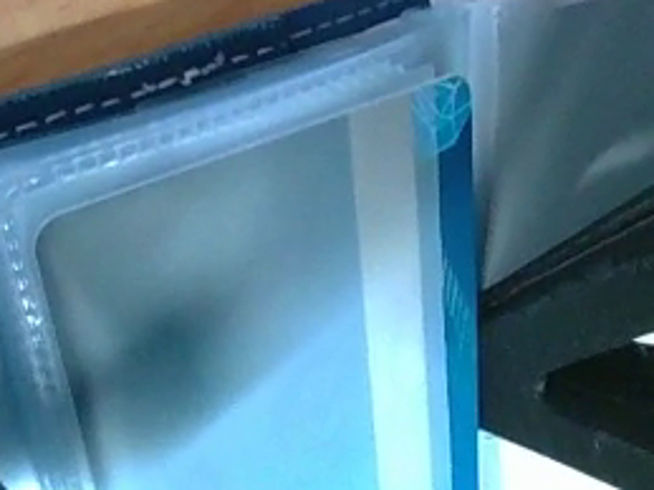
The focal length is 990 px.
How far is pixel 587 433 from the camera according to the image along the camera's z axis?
0.127 m

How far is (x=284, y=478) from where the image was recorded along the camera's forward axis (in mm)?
121

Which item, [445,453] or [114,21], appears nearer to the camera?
[114,21]

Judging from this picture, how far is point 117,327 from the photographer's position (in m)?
0.102

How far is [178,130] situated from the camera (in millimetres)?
99

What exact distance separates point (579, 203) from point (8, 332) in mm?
79

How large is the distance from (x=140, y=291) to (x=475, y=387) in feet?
0.177

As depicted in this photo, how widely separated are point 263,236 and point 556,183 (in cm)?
4.8

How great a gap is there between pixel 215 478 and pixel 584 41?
0.072 metres

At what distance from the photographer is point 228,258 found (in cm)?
10.6

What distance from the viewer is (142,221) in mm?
99

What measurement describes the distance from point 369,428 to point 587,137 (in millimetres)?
49

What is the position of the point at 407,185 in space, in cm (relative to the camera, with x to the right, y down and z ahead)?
(0.9, -0.7, 11.5)

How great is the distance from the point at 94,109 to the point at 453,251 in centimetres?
4.8

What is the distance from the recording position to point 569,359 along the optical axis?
0.124 m

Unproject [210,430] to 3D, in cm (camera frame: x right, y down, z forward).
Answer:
(-1.3, 2.1, 11.2)

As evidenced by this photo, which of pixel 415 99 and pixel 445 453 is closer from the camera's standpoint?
pixel 415 99

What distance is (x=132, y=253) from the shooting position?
100 millimetres

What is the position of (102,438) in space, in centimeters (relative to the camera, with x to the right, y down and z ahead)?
(-2.4, 2.1, 10.5)

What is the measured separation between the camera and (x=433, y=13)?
119 mm

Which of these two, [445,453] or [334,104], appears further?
[445,453]
